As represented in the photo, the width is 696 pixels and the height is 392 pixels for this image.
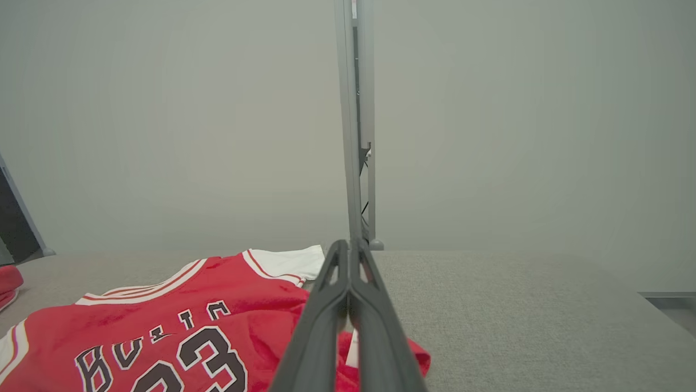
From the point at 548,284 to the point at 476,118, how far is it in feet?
1.32

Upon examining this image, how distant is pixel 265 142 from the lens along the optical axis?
0.69m

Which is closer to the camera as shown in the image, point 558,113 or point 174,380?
point 174,380

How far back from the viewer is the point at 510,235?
70.9 centimetres

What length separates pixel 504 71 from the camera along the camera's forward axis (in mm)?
604

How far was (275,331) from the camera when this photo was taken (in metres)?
0.24

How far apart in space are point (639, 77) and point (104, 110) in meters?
1.19

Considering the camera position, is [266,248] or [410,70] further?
[266,248]

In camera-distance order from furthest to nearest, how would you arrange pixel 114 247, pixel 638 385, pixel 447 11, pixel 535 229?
1. pixel 114 247
2. pixel 535 229
3. pixel 447 11
4. pixel 638 385

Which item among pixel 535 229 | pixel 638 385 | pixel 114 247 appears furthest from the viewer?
pixel 114 247

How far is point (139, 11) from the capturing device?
622mm

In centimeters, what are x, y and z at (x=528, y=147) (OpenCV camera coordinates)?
(40.2, -10.7, 64.1)

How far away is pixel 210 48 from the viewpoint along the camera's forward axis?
0.64 meters

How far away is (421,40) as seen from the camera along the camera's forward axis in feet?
2.00

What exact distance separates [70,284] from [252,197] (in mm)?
400

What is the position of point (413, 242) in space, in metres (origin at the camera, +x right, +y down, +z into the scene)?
(0.174, 0.124, 0.749)

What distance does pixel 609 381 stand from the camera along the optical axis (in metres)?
0.21

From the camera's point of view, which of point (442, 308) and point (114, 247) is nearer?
point (442, 308)

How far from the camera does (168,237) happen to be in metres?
0.78

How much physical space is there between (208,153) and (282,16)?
13.80 inches

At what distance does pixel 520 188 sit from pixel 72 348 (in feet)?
2.66

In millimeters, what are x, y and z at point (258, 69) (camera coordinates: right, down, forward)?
(-199, -278, 647)

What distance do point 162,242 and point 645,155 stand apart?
47.95 inches
